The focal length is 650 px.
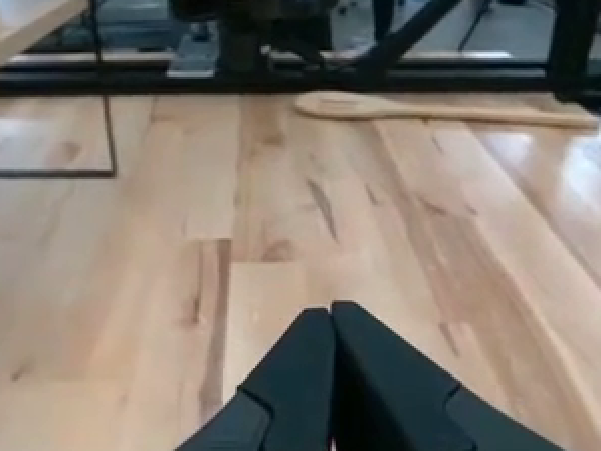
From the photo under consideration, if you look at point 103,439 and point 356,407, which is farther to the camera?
point 103,439

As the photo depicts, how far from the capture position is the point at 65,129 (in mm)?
562

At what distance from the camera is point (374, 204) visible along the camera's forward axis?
0.466m

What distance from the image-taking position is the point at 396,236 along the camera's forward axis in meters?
0.429

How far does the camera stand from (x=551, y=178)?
0.518m

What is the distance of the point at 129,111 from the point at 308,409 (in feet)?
1.887

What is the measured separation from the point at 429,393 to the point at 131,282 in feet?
1.066

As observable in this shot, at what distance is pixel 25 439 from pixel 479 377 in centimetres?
21.1

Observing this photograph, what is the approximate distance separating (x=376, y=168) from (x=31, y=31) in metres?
0.272

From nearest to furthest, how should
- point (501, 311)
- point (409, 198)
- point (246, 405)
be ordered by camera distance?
point (246, 405) → point (501, 311) → point (409, 198)

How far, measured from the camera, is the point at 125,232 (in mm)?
422

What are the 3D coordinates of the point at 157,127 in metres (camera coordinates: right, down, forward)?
(-0.127, -0.087, 0.574)

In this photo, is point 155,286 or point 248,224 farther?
point 248,224

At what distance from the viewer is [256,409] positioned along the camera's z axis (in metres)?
0.068

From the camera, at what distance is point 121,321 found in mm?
345

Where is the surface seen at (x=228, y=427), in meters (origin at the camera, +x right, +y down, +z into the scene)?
(-0.007, 0.020, 0.065)

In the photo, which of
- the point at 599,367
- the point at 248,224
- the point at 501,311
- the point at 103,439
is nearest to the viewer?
the point at 103,439

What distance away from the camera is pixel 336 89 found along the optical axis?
0.785m

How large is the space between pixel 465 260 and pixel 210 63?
42.7 centimetres

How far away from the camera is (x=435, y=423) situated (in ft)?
0.214

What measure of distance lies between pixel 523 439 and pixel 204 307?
30.6 cm

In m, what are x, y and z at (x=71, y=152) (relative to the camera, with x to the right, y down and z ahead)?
(-0.187, -0.060, 0.522)

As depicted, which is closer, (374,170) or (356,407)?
(356,407)
